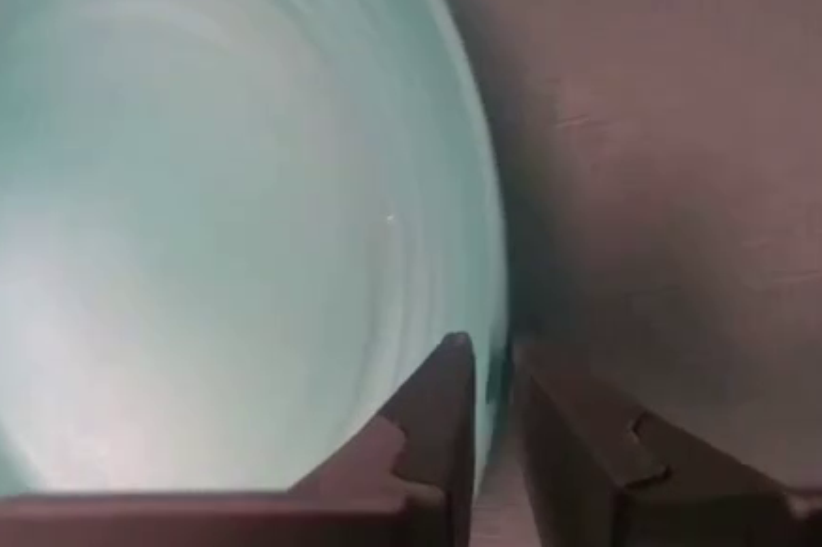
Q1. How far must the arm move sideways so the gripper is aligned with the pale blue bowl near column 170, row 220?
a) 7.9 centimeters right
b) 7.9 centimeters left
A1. b

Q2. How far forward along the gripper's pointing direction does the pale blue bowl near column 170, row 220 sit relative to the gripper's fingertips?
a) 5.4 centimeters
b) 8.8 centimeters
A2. a

